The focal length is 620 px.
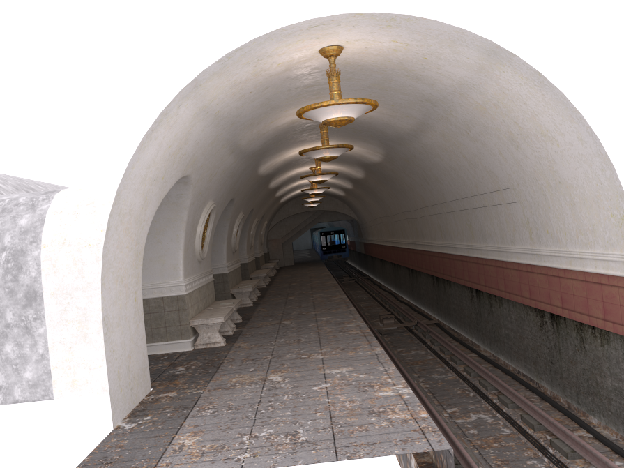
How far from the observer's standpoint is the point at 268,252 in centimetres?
3643

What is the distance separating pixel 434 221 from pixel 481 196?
4706mm

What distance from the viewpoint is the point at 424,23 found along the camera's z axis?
6.54 m

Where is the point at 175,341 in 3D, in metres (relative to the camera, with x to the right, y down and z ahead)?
(-2.36, 1.86, 10.67)

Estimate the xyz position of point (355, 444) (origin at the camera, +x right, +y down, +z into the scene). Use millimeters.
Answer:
(361, 1762, 5169)

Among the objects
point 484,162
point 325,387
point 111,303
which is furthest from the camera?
point 484,162

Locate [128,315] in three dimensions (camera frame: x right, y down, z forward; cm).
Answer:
(-217, 96, 728)

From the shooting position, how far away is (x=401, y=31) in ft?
22.7

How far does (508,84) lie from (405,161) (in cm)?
739

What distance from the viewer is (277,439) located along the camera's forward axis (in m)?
5.50

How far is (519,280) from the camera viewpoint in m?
10.2

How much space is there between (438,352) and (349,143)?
5.48 m

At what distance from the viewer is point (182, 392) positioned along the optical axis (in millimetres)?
7659

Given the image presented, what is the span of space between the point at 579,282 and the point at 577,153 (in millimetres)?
1829

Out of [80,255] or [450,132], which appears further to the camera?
[450,132]

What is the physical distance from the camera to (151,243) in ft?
34.9

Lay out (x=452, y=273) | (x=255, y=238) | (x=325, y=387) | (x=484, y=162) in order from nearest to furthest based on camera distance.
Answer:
(x=325, y=387)
(x=484, y=162)
(x=452, y=273)
(x=255, y=238)

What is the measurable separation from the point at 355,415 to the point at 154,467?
195 cm

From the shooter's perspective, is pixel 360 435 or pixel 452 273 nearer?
pixel 360 435

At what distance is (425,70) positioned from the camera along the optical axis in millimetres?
8102

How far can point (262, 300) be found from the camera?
18088 millimetres

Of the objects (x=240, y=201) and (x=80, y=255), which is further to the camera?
(x=240, y=201)

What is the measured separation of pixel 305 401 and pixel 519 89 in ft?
13.9
